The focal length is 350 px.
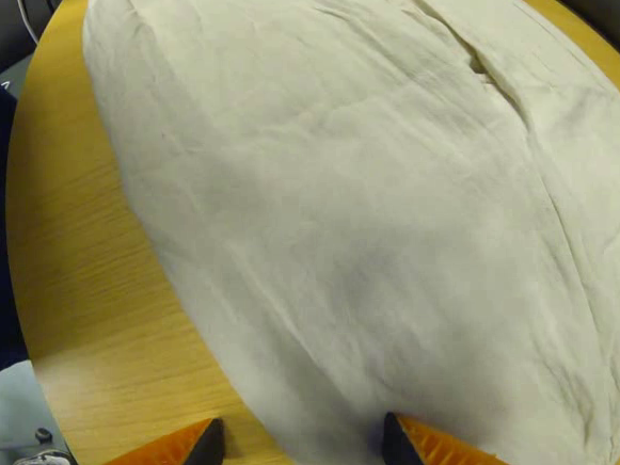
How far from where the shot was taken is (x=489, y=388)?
124 millimetres

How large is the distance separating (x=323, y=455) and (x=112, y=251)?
137mm

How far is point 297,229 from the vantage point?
13.8cm

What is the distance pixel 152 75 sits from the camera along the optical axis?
16.1cm

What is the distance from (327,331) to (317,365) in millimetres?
16

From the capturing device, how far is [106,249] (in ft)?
0.44

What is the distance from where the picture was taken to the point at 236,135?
150 millimetres

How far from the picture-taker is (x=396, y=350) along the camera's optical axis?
0.13 m

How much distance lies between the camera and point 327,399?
122 millimetres

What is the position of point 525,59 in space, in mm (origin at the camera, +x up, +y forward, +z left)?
(156, 188, -159)

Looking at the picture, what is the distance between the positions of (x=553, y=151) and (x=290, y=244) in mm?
166

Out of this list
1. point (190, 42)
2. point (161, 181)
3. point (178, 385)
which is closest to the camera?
point (178, 385)

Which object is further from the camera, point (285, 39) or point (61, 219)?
point (285, 39)

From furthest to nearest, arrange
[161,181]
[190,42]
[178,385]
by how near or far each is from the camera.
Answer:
[190,42] → [161,181] → [178,385]

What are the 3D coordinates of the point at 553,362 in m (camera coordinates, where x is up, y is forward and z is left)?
(-0.067, 0.129, -0.123)

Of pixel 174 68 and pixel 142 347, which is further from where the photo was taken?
pixel 174 68

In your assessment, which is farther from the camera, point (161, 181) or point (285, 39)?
point (285, 39)

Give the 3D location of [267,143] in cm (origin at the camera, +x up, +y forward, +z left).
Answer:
(4.6, 14.9, 1.9)

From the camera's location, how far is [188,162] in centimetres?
14.5

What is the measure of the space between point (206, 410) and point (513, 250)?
6.26 inches

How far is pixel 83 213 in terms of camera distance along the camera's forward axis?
13.8 cm

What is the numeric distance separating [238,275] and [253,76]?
0.379 ft

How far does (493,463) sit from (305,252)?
0.12 meters
